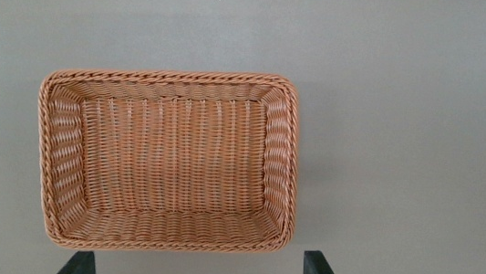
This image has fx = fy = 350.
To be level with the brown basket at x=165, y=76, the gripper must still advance 30.4 cm.
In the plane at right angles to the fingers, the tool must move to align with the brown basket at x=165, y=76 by 6.4 cm to the left and 10.0 cm up.
